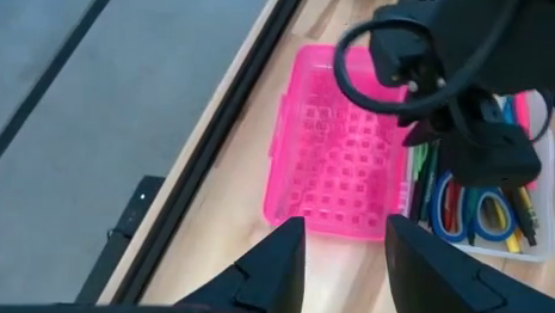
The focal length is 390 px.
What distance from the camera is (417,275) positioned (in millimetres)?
78

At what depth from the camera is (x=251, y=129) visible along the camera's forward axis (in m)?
0.467

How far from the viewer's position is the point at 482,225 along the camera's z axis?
346 mm

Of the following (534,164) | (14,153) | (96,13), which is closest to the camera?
(534,164)

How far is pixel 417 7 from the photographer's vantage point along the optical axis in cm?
25.6

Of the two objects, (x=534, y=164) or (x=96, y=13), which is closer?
(x=534, y=164)

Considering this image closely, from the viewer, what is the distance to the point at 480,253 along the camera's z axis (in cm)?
34.9

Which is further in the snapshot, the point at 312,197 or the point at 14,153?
the point at 14,153

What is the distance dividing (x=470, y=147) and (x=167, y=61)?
162.0 centimetres

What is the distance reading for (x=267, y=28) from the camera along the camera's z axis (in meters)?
0.499

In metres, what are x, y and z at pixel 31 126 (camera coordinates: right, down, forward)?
(-1.041, -0.128, 1.738)

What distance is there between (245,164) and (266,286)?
38.7cm

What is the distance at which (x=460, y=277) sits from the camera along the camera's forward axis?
6.5cm

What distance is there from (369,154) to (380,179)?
0.031 m

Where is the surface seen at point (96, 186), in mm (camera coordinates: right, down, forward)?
(-693, 119, 1546)

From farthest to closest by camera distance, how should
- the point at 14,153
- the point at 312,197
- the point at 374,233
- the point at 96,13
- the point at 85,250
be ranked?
the point at 96,13, the point at 14,153, the point at 85,250, the point at 312,197, the point at 374,233

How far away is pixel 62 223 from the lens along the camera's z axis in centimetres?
152.0

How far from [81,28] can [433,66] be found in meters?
2.008

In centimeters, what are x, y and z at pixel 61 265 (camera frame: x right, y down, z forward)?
(-77.7, 39.7, 145.3)

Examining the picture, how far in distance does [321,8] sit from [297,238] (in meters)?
0.478

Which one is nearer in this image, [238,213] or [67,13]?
[238,213]

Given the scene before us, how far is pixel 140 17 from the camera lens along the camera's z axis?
6.015ft

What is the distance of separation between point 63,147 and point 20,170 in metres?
0.198
